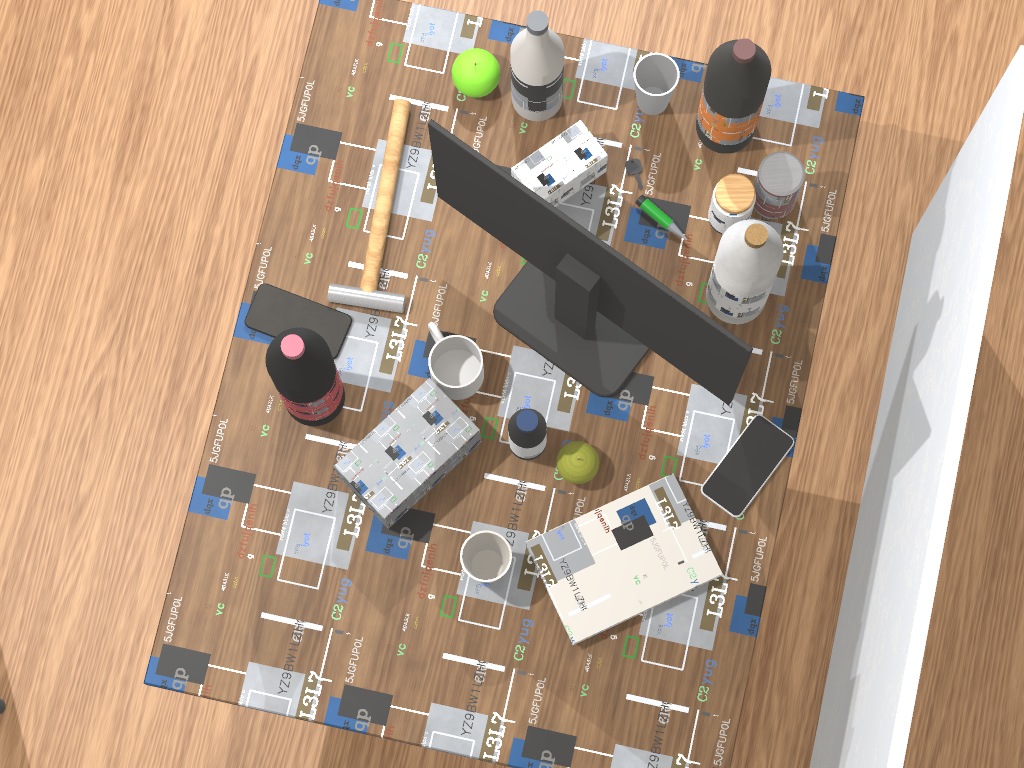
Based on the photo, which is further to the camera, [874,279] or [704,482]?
[874,279]

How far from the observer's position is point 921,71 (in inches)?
158.64

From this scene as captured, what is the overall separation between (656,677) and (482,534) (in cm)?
31.8

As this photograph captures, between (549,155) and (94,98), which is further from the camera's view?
(94,98)

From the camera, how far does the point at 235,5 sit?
4069mm

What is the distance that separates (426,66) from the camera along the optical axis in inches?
132.92

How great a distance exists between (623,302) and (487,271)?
0.316 meters

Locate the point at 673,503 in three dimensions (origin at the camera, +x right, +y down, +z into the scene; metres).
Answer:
(0.228, 0.169, 3.206)

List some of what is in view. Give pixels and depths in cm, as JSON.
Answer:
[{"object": "key", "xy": [634, 169], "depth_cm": 333.5}, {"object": "can", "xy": [778, 184], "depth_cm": 320.3}]

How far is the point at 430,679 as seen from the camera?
3.177 metres

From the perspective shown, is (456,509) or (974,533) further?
(974,533)

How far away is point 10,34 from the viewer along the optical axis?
13.323 feet

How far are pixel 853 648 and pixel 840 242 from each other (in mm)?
799

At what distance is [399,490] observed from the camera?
10.323 feet

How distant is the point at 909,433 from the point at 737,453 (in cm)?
31.1

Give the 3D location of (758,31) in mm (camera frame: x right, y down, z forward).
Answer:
(440, -629, 4049)

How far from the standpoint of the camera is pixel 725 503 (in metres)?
3.219

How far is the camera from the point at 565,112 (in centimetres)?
335.8
